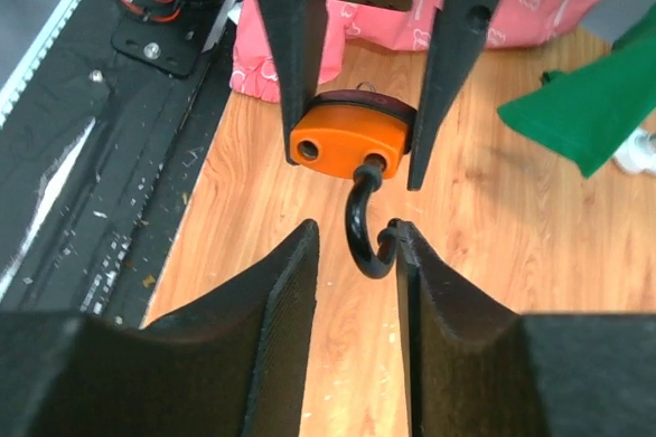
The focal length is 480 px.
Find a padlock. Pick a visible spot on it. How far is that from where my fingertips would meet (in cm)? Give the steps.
Where the fingertips would meet: at (359, 232), depth: about 14.9 cm
Padlock: at (354, 127), depth: about 17.7 cm
Ahead = object depth - fingertip depth = 17.7 - 14.9 = 2.8 cm
Right of the fingertips: about -0.3 cm
Down from the fingertips: about -3.5 cm
Straight-line distance = sqrt(ahead^2 + right^2 + down^2) = sqrt(2.8^2 + (-0.3)^2 + (-3.5)^2) = 4.5 cm
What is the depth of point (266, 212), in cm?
43.5
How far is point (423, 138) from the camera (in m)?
0.187
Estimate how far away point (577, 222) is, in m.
0.606
